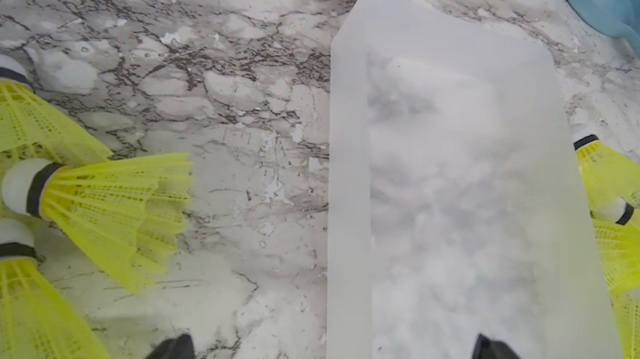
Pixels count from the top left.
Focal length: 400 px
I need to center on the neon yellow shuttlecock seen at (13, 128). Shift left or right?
Left.

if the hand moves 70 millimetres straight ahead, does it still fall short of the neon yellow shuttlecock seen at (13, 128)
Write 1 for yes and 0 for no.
1

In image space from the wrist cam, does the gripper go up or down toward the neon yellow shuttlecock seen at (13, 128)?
Up.

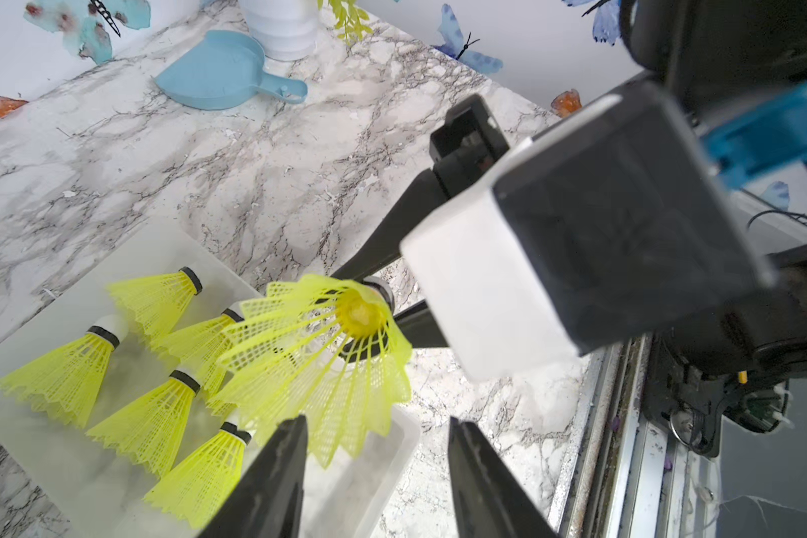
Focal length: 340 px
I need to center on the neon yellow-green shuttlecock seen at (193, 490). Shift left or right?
Left.

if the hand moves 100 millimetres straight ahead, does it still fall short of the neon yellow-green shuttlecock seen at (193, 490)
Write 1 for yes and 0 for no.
0

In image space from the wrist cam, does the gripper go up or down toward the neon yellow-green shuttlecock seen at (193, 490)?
Down.

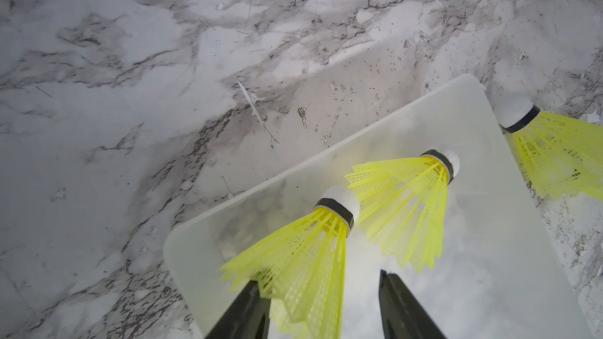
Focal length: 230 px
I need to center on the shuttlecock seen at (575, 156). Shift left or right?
Right.

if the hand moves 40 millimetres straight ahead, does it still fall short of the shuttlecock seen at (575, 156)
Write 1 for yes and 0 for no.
1

